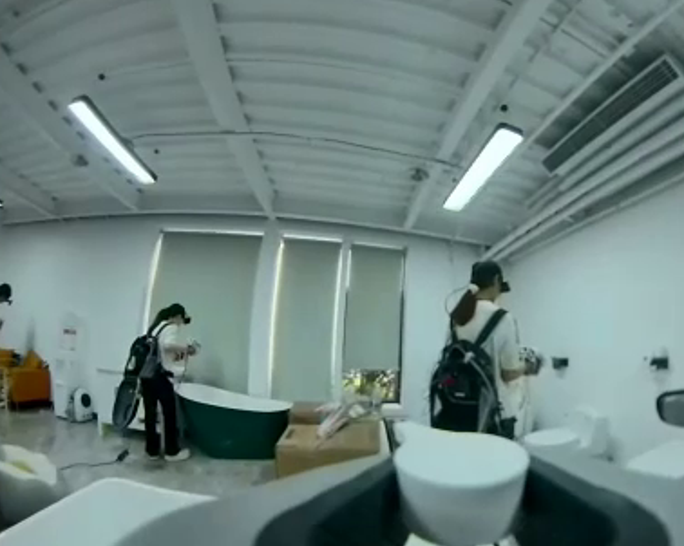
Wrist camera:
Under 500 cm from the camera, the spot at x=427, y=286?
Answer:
yes
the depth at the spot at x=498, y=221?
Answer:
Maybe 319.2 cm.
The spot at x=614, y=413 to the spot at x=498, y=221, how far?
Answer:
About 268.9 cm, straight-line.
